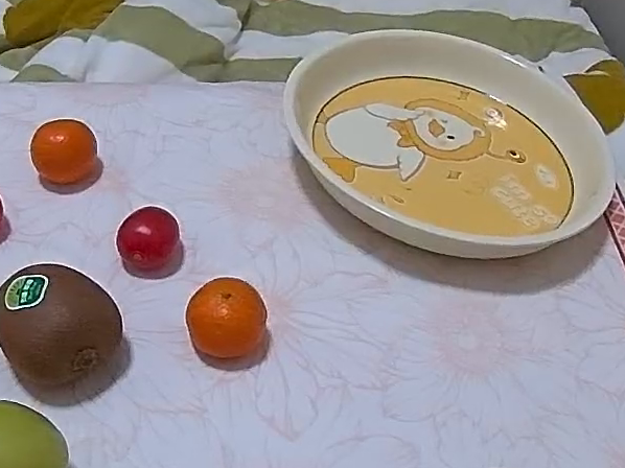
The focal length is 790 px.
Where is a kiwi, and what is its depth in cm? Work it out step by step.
Location: (53, 317)
Edges: (18, 272), (90, 372)
Apparent size = sqrt((90 - 18)^2 + (372 - 272)^2) = 123 px
Actual size ≈ 5.4 cm
Depth = focal length * actual size / apparent size = 790 * 5.4 / 123 = 34.7 cm
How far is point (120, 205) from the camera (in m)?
0.423
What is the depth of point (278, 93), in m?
0.497
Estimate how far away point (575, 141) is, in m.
0.449
